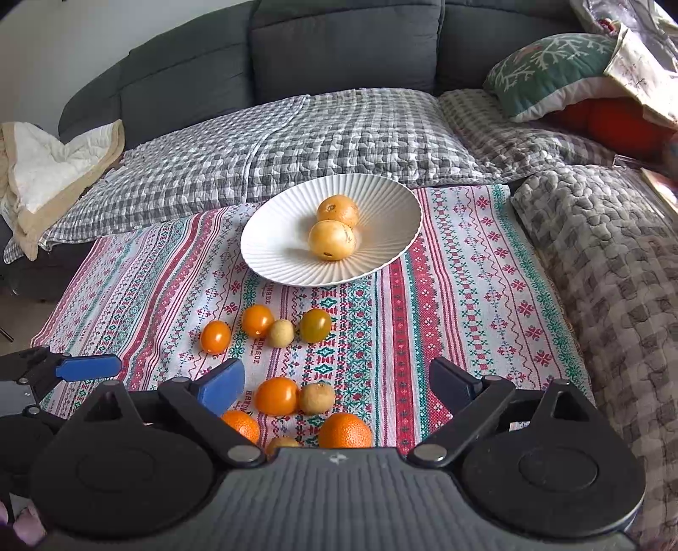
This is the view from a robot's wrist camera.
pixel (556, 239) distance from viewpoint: 30 cm
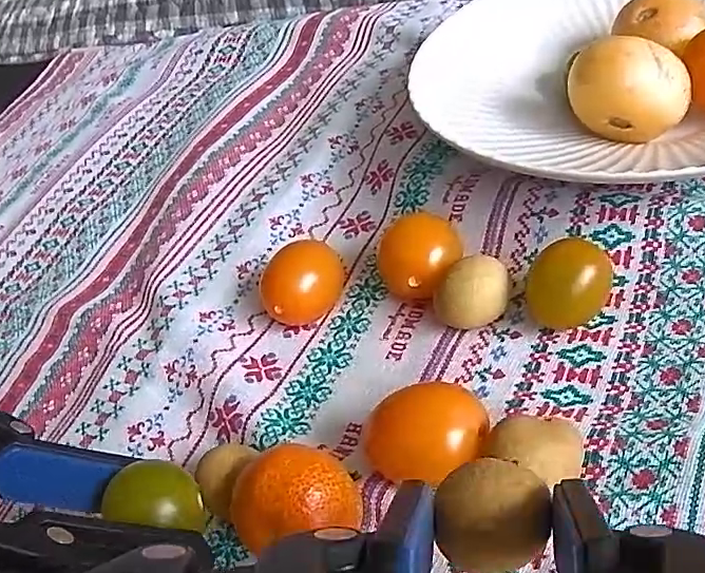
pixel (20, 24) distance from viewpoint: 76 cm
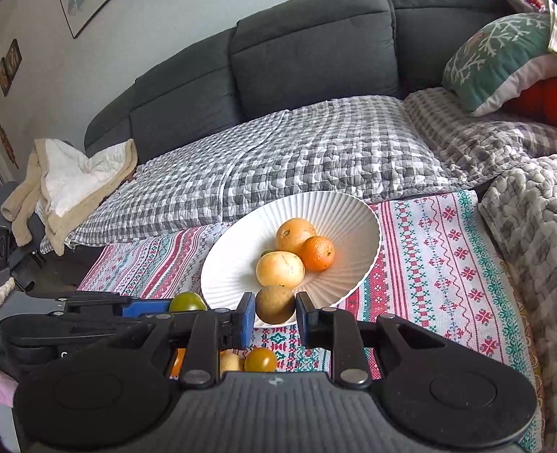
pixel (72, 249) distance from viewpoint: 78 cm
